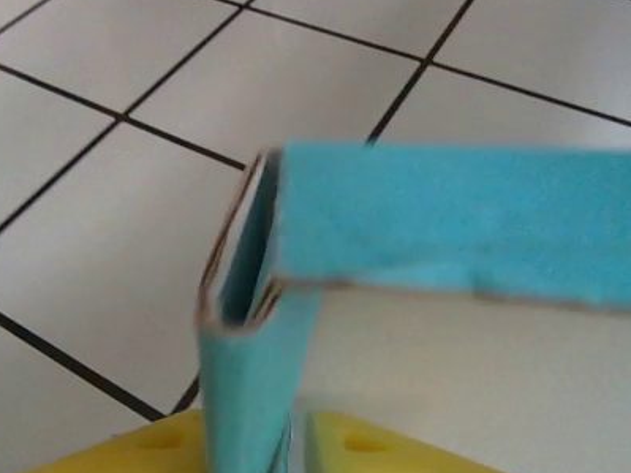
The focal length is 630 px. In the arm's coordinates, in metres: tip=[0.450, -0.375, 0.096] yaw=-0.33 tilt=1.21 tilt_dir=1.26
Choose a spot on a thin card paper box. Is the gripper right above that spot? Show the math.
Thin card paper box: pixel (620, 375)
Going straight down, the gripper lands at: (262, 441)
Error right in the picture ≈ 0.105 m
Error up in the picture ≈ 0.053 m
Picture right, in the arm's axes = (cos(yaw), sin(yaw)) = (cos(-0.33), sin(-0.33)) = (0.946, -0.324)
Picture up, in the arm's axes = (-sin(yaw), cos(yaw)) = (0.324, 0.946)
Move = error right × picture right + error up × picture up = 0.105 × (0.946, -0.324) + 0.053 × (0.324, 0.946) = (0.117, 0.016) m
Target = tip + move = (0.450, -0.375) + (0.117, 0.016) = (0.567, -0.359) m
Distance to move = √(0.117² + 0.016²) = 0.118 m
Lined up (within 0.02 m)? 0.118 ≥ 0.02, so no
